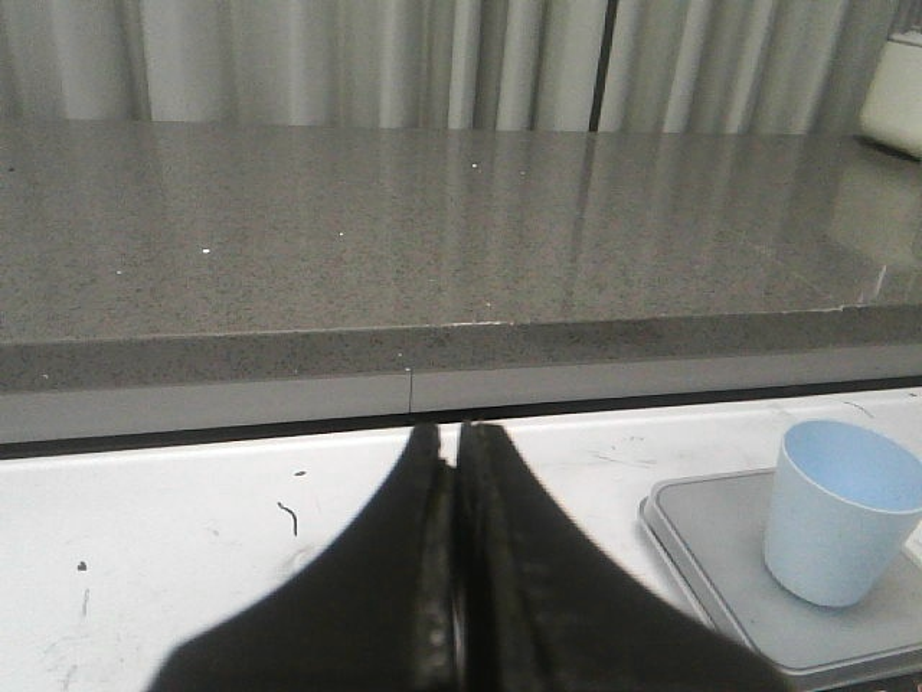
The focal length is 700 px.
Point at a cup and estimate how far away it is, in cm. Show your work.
Location: (843, 534)
Edge pixels: (826, 604), (861, 429)
Size in pixels = √((861 − 826)² + (604 − 429)²) = 178 px
True size ≈ 9.9 cm
Distance = focal length × true size / size in pixels = 700 × 9.9 / 178 = 38.9 cm
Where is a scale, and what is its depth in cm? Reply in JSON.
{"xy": [706, 519], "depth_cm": 45.5}
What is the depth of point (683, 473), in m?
0.553
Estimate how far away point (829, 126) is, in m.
1.278
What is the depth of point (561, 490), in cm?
52.8
